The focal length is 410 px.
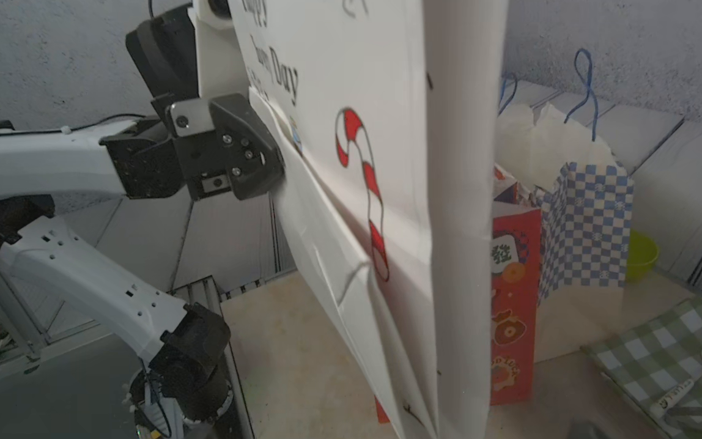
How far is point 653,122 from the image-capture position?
2.058 ft

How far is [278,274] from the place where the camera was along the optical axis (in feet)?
2.692

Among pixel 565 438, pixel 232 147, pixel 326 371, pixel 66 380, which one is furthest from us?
pixel 66 380

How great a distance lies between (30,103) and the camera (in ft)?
2.043

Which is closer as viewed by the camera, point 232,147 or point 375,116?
point 375,116

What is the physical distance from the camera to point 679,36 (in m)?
0.557

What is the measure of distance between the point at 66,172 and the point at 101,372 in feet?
1.304

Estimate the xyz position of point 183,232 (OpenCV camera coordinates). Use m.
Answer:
(-0.298, 0.019, 0.784)

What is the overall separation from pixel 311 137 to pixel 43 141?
38.3 centimetres

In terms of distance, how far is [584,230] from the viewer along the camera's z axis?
503 millimetres

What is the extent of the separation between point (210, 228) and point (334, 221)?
70.7cm

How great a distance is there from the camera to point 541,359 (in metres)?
0.557

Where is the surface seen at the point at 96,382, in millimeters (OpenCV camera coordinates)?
(-379, 226, 680)

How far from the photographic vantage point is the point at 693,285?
0.623 meters

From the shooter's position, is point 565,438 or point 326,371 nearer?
point 565,438

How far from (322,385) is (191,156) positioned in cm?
40.5

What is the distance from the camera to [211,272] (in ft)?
2.757

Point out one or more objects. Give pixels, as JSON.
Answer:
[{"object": "paper bag", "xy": [388, 60]}]
